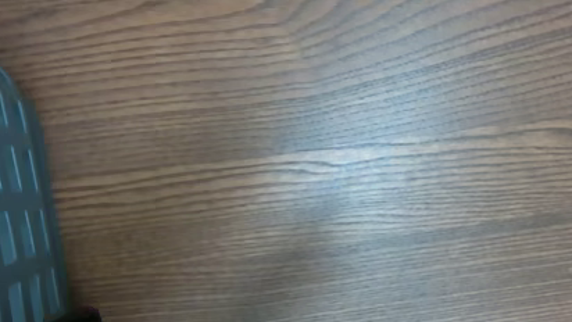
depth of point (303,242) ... 331 millimetres
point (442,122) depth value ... 335 millimetres
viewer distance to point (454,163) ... 334 millimetres
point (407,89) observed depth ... 337 millimetres
